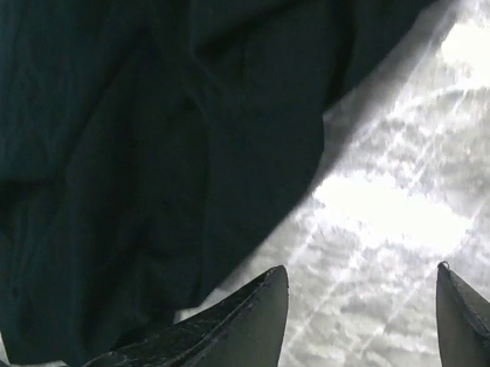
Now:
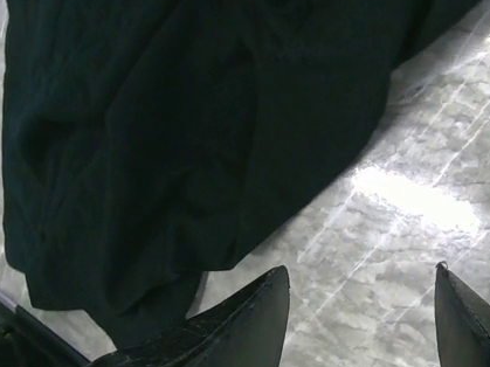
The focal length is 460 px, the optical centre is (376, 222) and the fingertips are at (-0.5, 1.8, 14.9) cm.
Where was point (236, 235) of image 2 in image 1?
[201, 273]
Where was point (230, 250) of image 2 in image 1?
[197, 288]
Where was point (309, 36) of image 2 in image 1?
[245, 87]
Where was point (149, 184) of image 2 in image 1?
[113, 233]
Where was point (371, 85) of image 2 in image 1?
[307, 128]
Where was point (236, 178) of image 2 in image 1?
[196, 219]
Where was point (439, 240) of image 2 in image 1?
[395, 271]
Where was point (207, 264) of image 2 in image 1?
[176, 303]
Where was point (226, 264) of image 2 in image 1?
[194, 301]
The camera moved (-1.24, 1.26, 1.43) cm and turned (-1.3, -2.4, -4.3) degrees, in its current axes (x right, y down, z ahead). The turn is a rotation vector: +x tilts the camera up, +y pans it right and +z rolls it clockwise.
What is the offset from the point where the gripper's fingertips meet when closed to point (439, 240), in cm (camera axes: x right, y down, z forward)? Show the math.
In image 1: (395, 271)
Lens distortion: small
Corrected for the turn = (395, 271) rotated by (1.3, 2.4, 4.3) degrees = (411, 263)
Parallax in x = 411 - 439 = -28 px
Pixels from centre = 411 - 376 = 35 px
Depth = (focal length * move right - pixels from centre * move ahead) / parallax = (460 * (-1.24) - 35 * 1.43) / (-28) = (-570.4 - 50.05) / (-28) = -620.45 / (-28) = 22.2 cm
Right of the camera = (x - centre x) * depth / focal length = (439 - 376) * 22.2 / 460 = 3.0 cm
Down from the camera = (y - centre y) * depth / focal length = (240 - 222) * 22.2 / 460 = 0.9 cm
From the fingertips = (right, down, depth) - fingertips = (3.0, 0.9, 22.2) - (-0.5, 1.8, 14.9) = (3.5, -0.9, 7.3) cm
Would closing now pinch that exact spot? no
